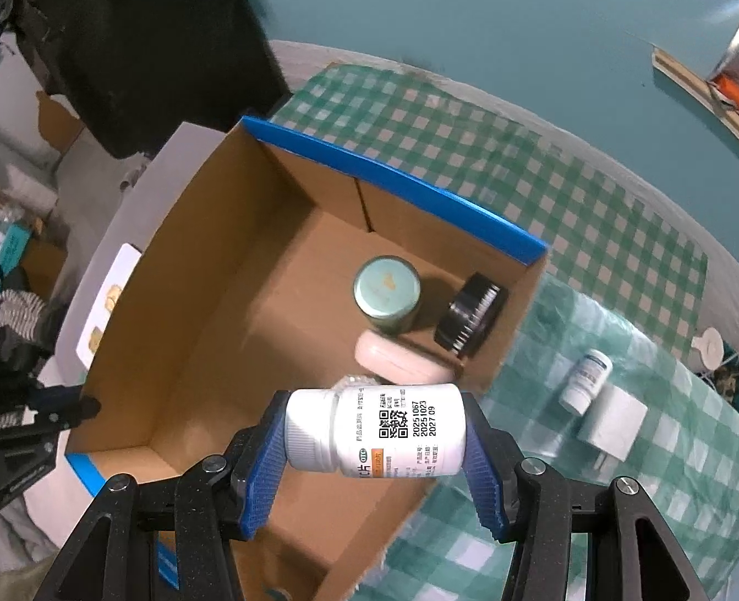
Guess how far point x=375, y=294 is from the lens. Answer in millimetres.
211 millimetres.
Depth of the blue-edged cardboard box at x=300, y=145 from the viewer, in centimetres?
20.1 centimetres.
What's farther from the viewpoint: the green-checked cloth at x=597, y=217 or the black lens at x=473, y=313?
The green-checked cloth.
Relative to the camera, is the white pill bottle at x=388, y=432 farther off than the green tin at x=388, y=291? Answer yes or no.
No.
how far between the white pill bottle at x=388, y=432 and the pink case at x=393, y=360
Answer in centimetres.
12.5 centimetres.
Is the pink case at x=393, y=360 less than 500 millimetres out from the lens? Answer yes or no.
Yes.
